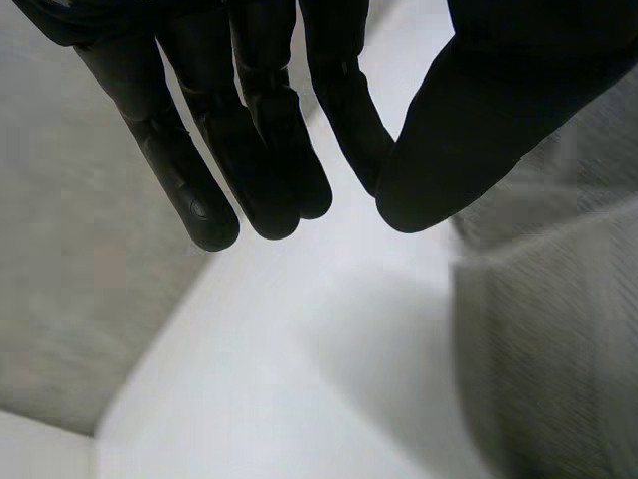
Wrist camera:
(1) Report the depth value at point (346, 275). Give it in inches. Answer in a sentence.
Solution: In camera coordinates, point (346, 275) has a depth of 14.3 inches.
(2) Report the depth value at point (316, 382). Give it in inches. Answer in a sentence.
Solution: In camera coordinates, point (316, 382) has a depth of 12.2 inches.
(3) Report the depth value at point (215, 408). Give it in inches. Answer in a sentence.
Solution: In camera coordinates, point (215, 408) has a depth of 15.3 inches.
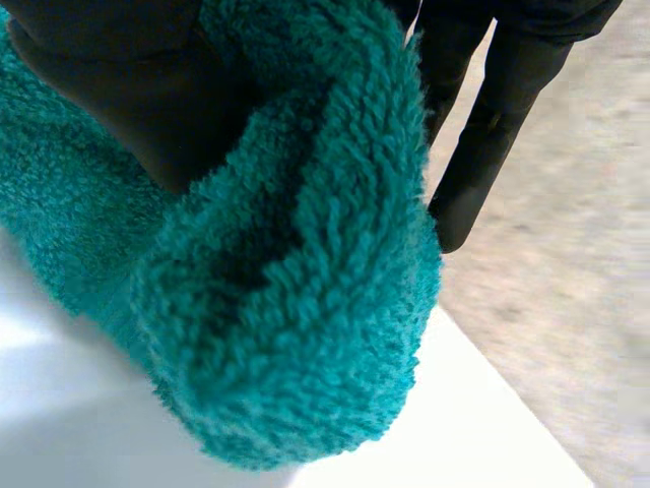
(4) Report the depth value at point (471, 234). Give it in inches. Answer in a sentence.
Solution: In camera coordinates, point (471, 234) has a depth of 23.6 inches.
(5) Report the depth value at point (508, 415). Give it in inches. Answer in a sentence.
Solution: In camera coordinates, point (508, 415) has a depth of 17.7 inches.
(6) Report the depth value at point (649, 193). Give it in inches. Answer in a sentence.
Solution: In camera coordinates, point (649, 193) has a depth of 19.6 inches.
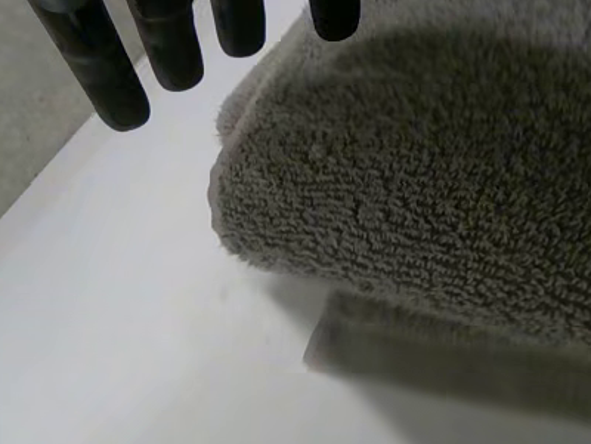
(7) Report the depth value at point (43, 252). Give it in inches. Answer in a sentence.
Solution: In camera coordinates, point (43, 252) has a depth of 18.9 inches.
(8) Report the depth value at point (260, 318). Give it in inches. Answer in a sentence.
Solution: In camera coordinates, point (260, 318) has a depth of 9.1 inches.
(9) Report the depth value at point (241, 348). Give it in inches. Answer in a sentence.
Solution: In camera coordinates, point (241, 348) has a depth of 9.0 inches.
